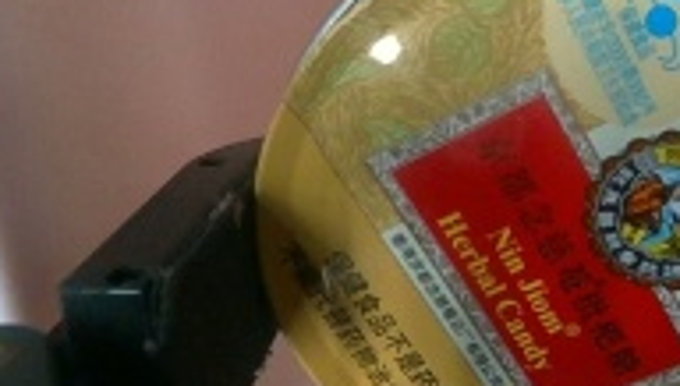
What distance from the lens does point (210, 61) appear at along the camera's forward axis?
0.21 meters

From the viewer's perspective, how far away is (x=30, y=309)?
0.27 meters

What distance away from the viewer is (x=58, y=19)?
0.22m

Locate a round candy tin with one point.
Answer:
(586, 193)

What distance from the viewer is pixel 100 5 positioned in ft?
0.71

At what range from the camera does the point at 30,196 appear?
0.25 m

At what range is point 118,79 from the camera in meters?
0.23

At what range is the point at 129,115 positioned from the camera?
229 millimetres

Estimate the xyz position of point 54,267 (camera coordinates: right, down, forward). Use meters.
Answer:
(-0.086, 0.023, 0.260)

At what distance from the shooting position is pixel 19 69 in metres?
0.23
